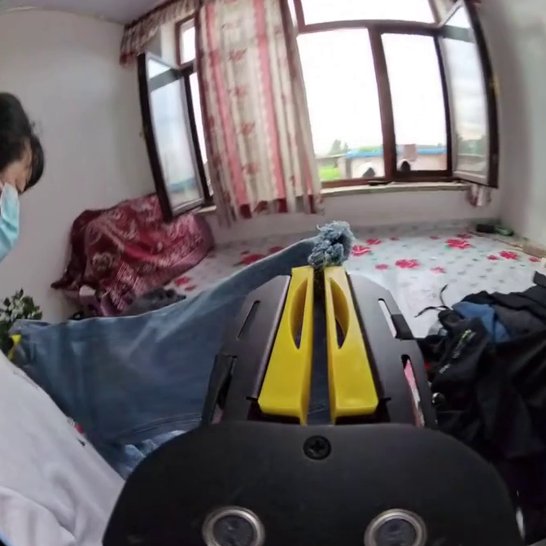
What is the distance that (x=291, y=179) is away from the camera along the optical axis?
1.789 metres

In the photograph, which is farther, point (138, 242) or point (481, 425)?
point (138, 242)

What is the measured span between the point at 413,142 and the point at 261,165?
1404mm

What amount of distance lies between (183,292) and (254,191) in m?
1.015

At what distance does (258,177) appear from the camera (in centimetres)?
184.3

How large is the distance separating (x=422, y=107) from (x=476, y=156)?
0.702m

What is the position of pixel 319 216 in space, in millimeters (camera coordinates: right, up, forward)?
(393, 495, 1913)

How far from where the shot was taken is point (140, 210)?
165.7cm

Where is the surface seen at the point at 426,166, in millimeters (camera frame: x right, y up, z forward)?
(1412, 1022, 1690)

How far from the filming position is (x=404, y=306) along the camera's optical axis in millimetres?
932

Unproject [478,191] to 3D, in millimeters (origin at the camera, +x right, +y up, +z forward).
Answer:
(1734, 717, 1362)

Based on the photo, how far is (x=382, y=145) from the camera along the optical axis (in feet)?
5.584

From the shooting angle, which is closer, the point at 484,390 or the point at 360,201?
the point at 484,390

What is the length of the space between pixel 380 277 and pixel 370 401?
129.6 centimetres

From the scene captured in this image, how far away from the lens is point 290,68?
1363 mm

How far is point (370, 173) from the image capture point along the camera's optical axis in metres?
1.856

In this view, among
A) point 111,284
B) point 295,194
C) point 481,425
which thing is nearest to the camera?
point 481,425

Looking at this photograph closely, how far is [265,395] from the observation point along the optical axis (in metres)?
0.063

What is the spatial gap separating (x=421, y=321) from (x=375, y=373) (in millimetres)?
968

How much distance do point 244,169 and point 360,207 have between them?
3.392 ft

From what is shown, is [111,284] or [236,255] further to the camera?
[236,255]

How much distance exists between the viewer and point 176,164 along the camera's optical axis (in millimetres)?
1906

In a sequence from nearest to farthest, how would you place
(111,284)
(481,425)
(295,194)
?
1. (481,425)
2. (111,284)
3. (295,194)
